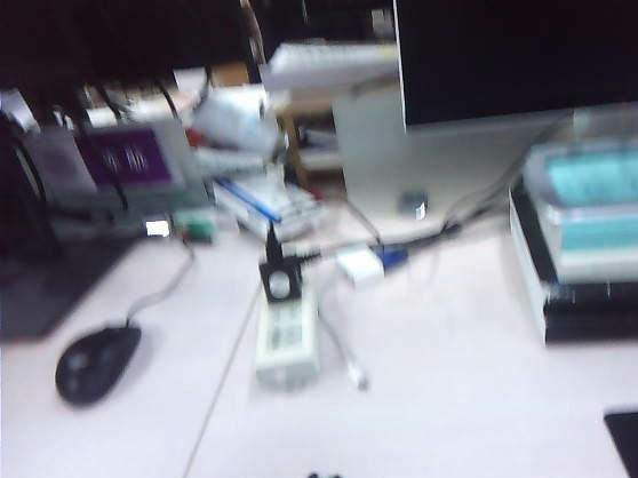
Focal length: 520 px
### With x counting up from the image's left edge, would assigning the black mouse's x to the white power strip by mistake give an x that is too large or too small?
too small

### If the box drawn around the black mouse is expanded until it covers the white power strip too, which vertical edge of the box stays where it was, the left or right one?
left

